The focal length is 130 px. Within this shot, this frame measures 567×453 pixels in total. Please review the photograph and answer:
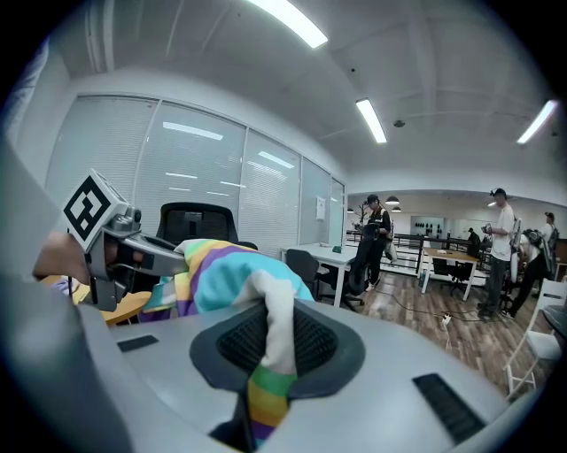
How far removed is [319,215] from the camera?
107.04 inches

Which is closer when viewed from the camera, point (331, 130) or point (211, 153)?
point (211, 153)

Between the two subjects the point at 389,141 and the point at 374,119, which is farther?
the point at 389,141

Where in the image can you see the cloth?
(225, 274)

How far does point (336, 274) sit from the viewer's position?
4.826 ft

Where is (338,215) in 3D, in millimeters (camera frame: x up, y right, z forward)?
(423, 1493, 3420)

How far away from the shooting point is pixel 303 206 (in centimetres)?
232.9

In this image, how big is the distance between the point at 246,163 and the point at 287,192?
0.77 meters

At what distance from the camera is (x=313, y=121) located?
2341 millimetres

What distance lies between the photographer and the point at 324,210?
2.86m

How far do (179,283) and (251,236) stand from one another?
1565mm

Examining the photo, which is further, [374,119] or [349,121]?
[349,121]

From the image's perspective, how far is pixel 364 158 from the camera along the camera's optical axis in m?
3.22

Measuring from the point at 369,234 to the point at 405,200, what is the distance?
12.488ft

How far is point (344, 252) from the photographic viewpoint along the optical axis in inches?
69.32

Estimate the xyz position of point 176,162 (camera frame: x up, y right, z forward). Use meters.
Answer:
(0.661, -1.019, 0.997)

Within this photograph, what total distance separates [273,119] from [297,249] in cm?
196.7

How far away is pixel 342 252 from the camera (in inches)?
69.10
